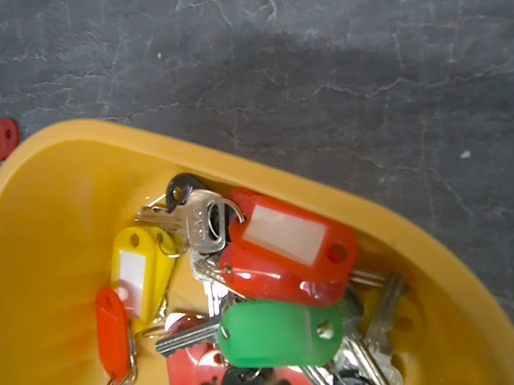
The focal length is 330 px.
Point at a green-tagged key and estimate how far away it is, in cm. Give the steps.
Location: (269, 334)
Edges: (217, 334), (342, 334)
Span in the image = 342 - 217 = 125 px
True span ≈ 4.9 cm
Depth = focal length × true span / span in the image = 330 × 4.9 / 125 = 12.9 cm
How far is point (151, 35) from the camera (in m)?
0.165
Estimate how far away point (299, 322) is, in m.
0.121
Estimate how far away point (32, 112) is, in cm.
19.7
